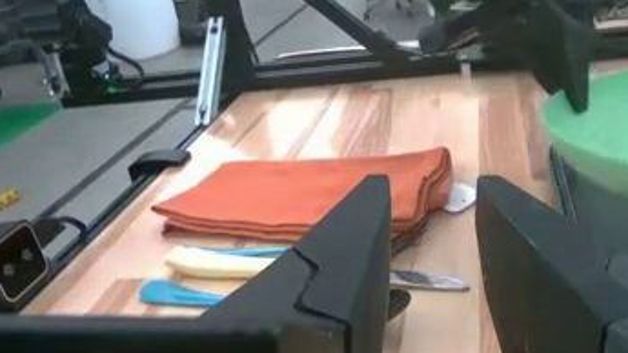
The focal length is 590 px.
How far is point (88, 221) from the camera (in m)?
0.525
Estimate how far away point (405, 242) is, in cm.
42.1
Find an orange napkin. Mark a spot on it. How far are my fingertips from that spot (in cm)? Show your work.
Where the fingertips would meet: at (435, 193), depth ≈ 10.9 cm
Orange napkin: at (259, 201), depth ≈ 49.1 cm
Ahead = object depth - fingertip depth = 49.1 - 10.9 = 38.2 cm
Right of the fingertips ≈ -10.9 cm
Down from the fingertips ≈ 7.2 cm
Total distance = √(ahead² + right² + down²) = √(38.2² + (-10.9)² + 7.2²) = 40.4 cm
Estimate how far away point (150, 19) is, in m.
3.856
